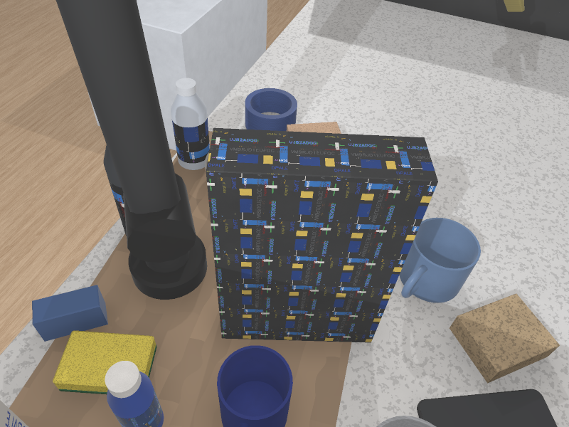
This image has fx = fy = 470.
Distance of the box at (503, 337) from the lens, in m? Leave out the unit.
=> 0.574
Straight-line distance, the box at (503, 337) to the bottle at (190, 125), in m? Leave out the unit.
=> 0.527
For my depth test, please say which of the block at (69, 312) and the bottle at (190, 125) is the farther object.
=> bottle
